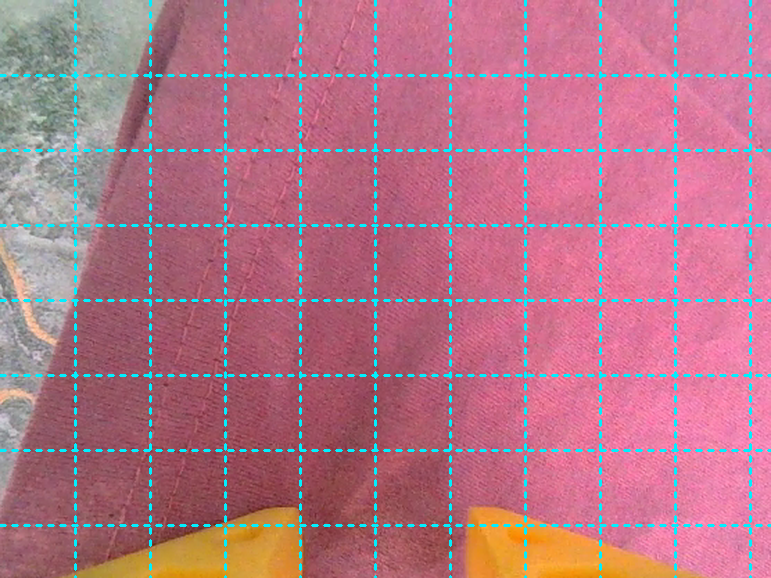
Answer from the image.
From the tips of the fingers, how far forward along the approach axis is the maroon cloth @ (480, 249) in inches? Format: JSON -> {"result_in": 1.1}
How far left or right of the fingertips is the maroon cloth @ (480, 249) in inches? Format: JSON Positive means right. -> {"right_in": 0.7}
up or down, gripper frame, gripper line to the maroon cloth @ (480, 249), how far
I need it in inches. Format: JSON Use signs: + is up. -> {"up_in": 1.7}
